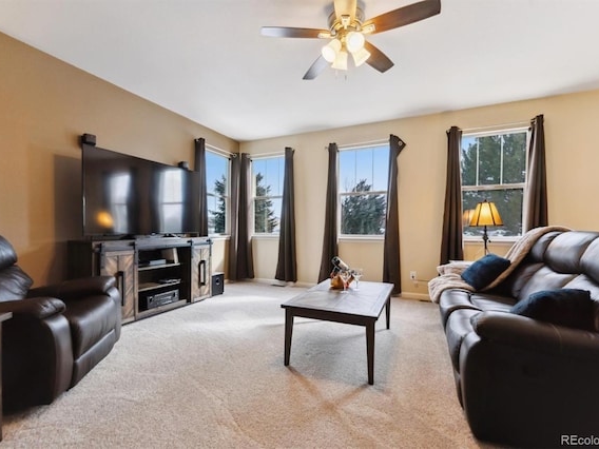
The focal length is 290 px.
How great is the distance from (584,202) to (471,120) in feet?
5.35

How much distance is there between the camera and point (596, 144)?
3.46 m

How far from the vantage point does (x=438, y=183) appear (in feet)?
13.5

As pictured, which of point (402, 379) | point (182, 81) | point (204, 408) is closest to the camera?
point (204, 408)

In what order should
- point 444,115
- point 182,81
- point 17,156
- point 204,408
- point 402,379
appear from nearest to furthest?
point 204,408, point 402,379, point 17,156, point 182,81, point 444,115

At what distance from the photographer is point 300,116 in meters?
4.22

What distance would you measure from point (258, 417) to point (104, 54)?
10.8 ft

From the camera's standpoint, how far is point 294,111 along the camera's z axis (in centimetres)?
402

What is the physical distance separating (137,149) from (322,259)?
304 cm

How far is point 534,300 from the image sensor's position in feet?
4.50

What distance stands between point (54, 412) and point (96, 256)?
1.46 metres

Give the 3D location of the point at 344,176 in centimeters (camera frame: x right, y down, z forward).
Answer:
(74, -80, 480)

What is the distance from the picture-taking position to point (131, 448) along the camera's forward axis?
1282 mm

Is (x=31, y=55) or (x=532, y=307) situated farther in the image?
(x=31, y=55)

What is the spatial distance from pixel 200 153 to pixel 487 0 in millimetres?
3700

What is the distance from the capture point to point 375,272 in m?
4.47

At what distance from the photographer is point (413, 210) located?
167 inches

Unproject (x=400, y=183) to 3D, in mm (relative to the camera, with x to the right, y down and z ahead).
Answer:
(1498, -606, 4319)

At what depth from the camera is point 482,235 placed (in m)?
3.96

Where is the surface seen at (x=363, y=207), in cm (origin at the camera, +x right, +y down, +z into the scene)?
(103, -28, 468)

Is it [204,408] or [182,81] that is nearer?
[204,408]

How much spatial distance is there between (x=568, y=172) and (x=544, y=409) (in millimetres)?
3508

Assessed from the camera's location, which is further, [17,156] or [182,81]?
[182,81]
